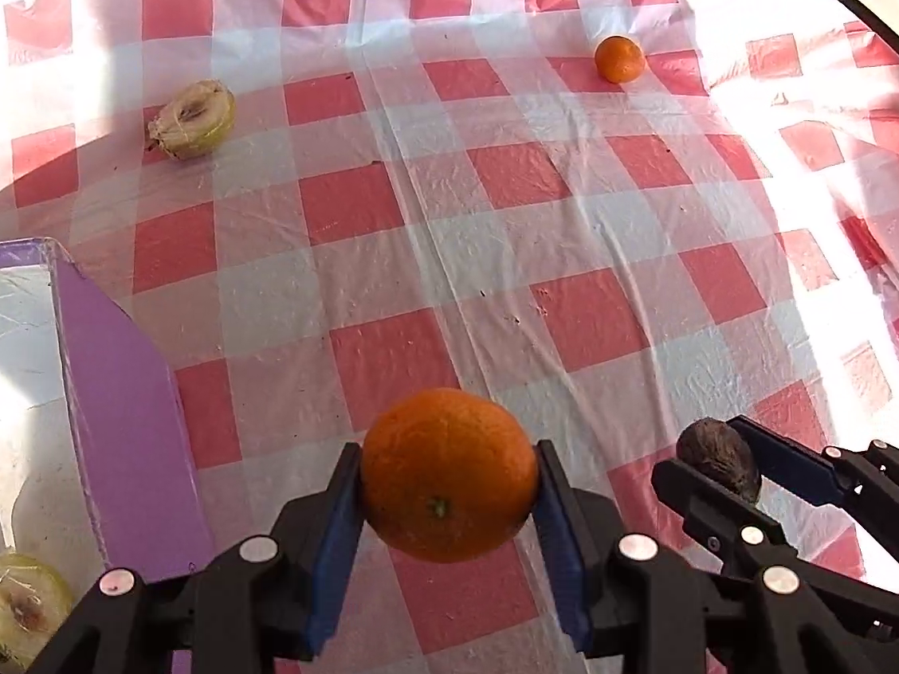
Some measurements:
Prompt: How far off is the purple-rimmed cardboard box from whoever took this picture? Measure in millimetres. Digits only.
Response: 195

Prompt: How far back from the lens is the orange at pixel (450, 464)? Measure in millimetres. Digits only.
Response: 98

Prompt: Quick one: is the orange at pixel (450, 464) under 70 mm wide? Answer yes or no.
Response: Yes

